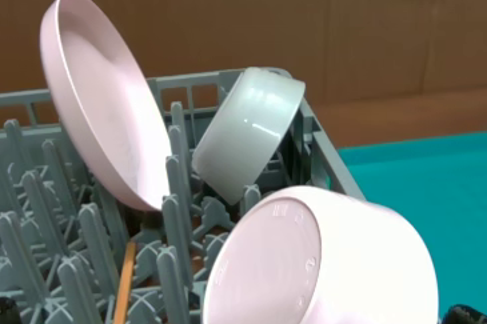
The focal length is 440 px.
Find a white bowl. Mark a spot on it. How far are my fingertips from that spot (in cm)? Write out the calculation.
Where the fingertips would meet: pixel (229, 322), depth ≈ 9.5 cm
White bowl: pixel (319, 308), depth ≈ 15.8 cm
Forward = object depth - fingertip depth = 15.8 - 9.5 = 6.3 cm
Right of the fingertips ≈ 3.2 cm
Down from the fingertips ≈ 1.7 cm
Total distance = √(forward² + right² + down²) = √(6.3² + 3.2² + 1.7²) = 7.3 cm
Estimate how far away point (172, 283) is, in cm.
23.4
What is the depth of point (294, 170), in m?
0.381
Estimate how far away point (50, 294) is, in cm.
31.0
